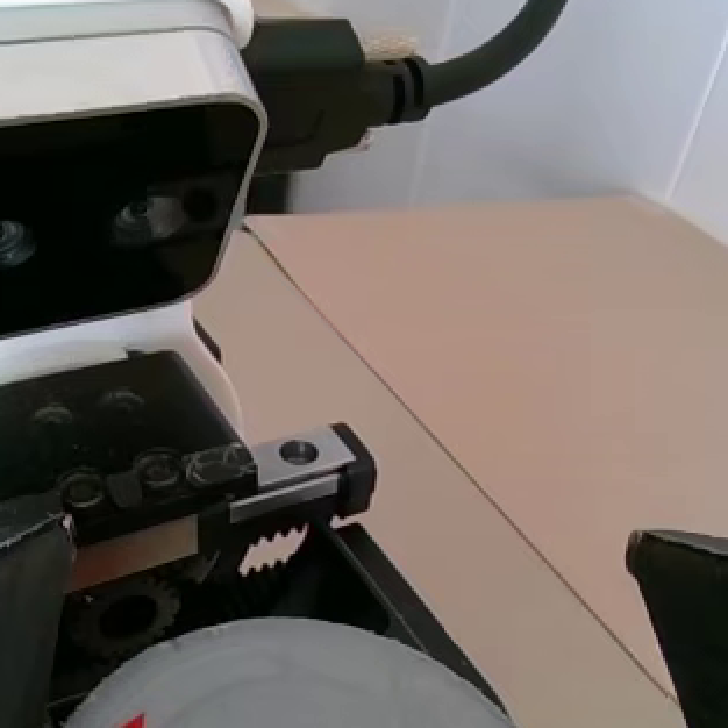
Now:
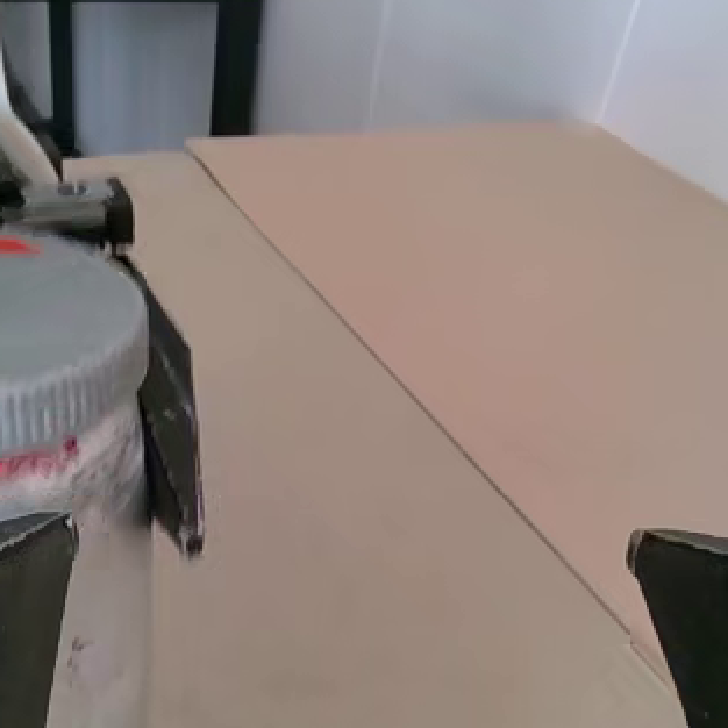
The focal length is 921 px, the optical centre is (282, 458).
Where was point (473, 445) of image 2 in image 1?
[588, 587]
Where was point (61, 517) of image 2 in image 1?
on the gripper
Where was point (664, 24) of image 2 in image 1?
out of view
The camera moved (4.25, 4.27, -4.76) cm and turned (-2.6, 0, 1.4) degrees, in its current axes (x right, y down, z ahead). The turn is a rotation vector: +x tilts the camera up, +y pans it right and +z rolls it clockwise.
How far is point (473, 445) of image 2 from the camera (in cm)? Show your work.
In image 1: (588, 587)
Lens distortion: small
With the camera's turn undone = (588, 587) rotated by (2.6, 0, -1.4) degrees = (589, 537)
Disparity in x = 589 − 473 = 116 px
Pixels from centre = 589 − 282 = 307 px
Depth = (focal length × move right − pixels from centre × move ahead) / disparity = (921 × 4.25 − 307 × (-4.76)) / 116 = (3914.25 − (-1461.32)) / 116 = 5375.57 / 116 = 46.3 cm
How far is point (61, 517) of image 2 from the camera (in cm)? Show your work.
In image 1: it moves with the camera, so can't triangulate
Estimated depth ≈ 9.8 cm
